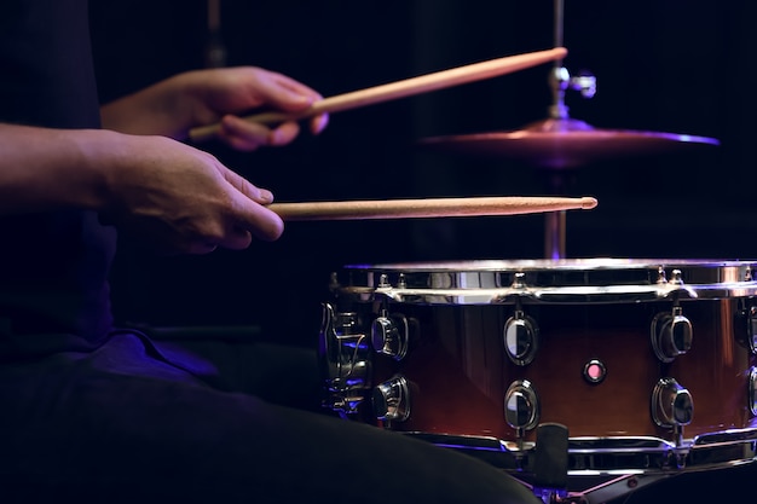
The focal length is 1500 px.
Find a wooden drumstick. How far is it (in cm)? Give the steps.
Position in the image: (400, 87)
Opposite edges: (190, 138), (564, 51)
Span in the image = √((564 - 190)² + (138 - 51)²) = 384 px
Real span ≈ 39.5 cm
Distance from the camera = focal length · real span / span in the image = 1500 · 39.5 / 384 = 154.3 cm
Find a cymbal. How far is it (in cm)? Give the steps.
Position in the image: (567, 143)
Opposite edges: (422, 143), (717, 143)
Span in the image = 717 - 422 = 295 px
Real span ≈ 30.7 cm
Distance from the camera = focal length · real span / span in the image = 1500 · 30.7 / 295 = 156.1 cm
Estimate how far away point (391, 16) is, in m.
1.916
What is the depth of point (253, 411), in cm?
112.4
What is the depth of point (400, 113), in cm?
194.8
